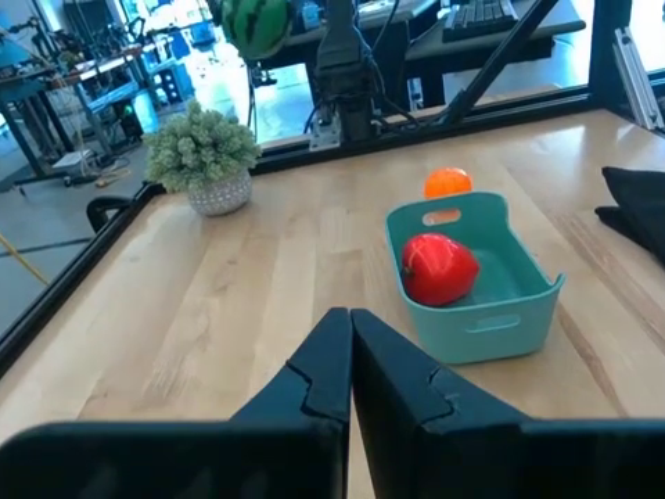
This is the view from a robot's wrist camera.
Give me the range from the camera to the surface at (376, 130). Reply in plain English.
The surface at (376, 130) appears at a camera distance of 28.5 inches.

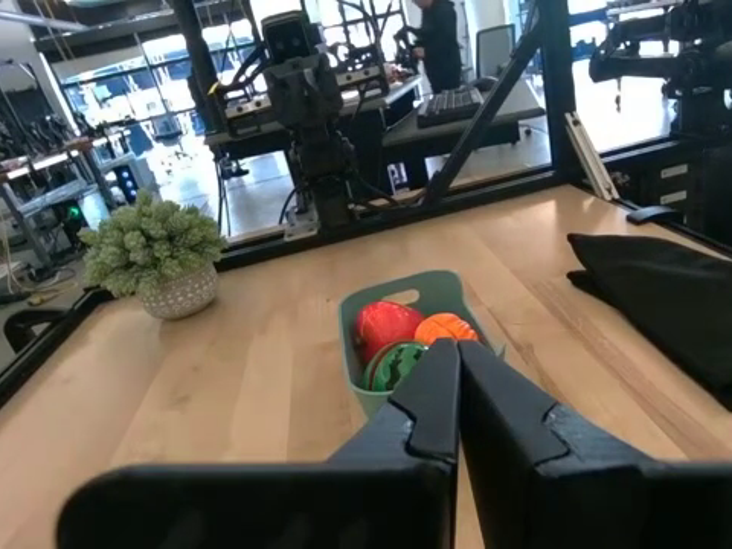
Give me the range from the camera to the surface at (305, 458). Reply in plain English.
The surface at (305, 458) appears at a camera distance of 13.5 inches.

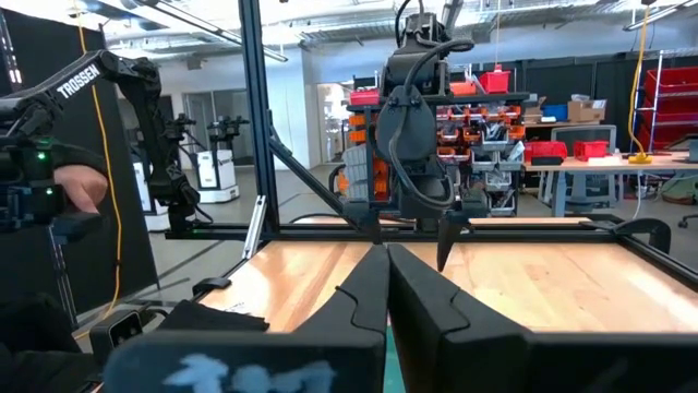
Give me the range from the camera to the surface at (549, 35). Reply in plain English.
The surface at (549, 35) appears at a camera distance of 168.2 inches.

